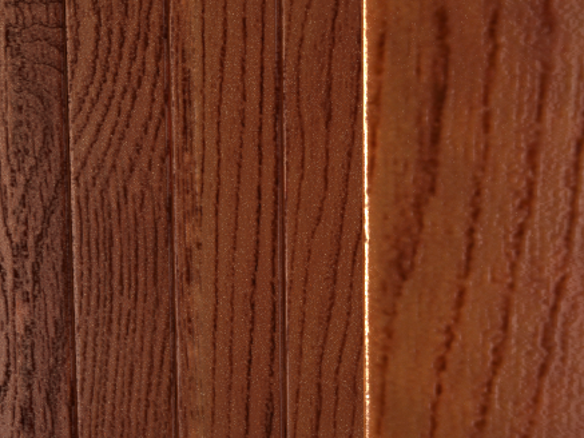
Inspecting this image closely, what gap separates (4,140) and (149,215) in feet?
0.60

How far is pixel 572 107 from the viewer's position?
380 millimetres

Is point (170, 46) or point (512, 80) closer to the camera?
point (512, 80)

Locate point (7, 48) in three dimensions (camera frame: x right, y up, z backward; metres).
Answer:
(-0.29, 0.17, -1.21)

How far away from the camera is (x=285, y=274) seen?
3.60ft

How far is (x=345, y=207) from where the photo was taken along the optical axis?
41.9 inches

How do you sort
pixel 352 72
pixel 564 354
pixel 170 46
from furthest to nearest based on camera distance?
pixel 170 46 → pixel 352 72 → pixel 564 354

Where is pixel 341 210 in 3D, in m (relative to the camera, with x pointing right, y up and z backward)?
(0.04, 0.01, -1.07)

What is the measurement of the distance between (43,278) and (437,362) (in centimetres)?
86

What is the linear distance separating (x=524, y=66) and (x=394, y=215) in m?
0.07

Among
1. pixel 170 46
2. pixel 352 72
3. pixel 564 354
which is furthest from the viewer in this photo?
pixel 170 46

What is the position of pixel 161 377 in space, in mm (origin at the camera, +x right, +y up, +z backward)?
(-128, -155, -1165)

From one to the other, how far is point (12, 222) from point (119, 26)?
236 mm

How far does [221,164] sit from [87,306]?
211 mm

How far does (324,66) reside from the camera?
1063mm

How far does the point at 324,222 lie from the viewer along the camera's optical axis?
107 cm

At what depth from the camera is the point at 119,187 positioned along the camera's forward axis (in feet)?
3.83

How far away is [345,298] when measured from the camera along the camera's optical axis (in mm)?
1071

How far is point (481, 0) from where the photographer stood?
1.28 ft

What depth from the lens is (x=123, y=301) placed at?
1.18m

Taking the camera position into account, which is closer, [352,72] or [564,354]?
[564,354]

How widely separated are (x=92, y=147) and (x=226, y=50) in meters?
0.18

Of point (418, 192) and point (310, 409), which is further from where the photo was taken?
point (310, 409)
